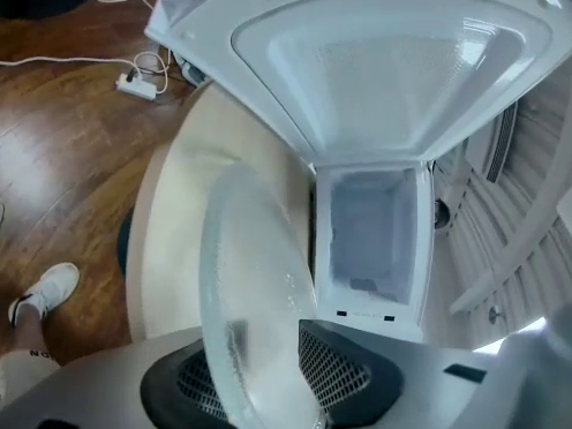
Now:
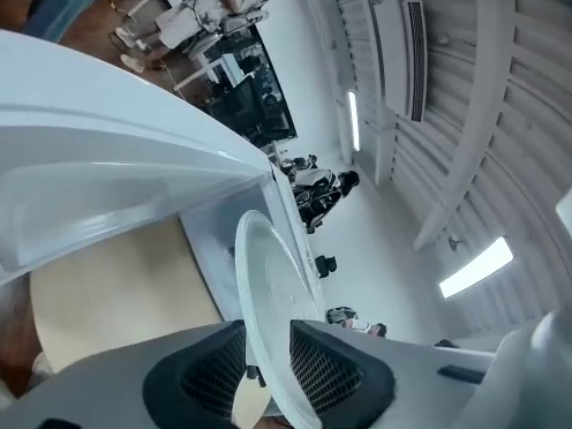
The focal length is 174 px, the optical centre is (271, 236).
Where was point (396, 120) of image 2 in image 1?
[469, 175]
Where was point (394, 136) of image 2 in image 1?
[463, 192]
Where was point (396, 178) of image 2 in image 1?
[453, 235]
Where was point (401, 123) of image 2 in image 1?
[474, 180]
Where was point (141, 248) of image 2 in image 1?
[290, 177]
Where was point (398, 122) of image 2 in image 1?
[471, 178]
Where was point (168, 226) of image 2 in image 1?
[304, 176]
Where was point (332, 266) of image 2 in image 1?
hidden
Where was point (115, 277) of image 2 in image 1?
[270, 185]
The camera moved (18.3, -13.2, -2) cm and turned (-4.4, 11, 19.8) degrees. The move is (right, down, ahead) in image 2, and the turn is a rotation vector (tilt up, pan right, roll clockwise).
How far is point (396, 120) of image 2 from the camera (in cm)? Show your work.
In image 1: (469, 175)
Lens distortion: too large to triangulate
Estimated depth ≈ 224.2 cm
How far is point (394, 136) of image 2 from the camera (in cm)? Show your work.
In image 1: (463, 192)
Lens distortion: too large to triangulate
Estimated depth ≈ 248.0 cm
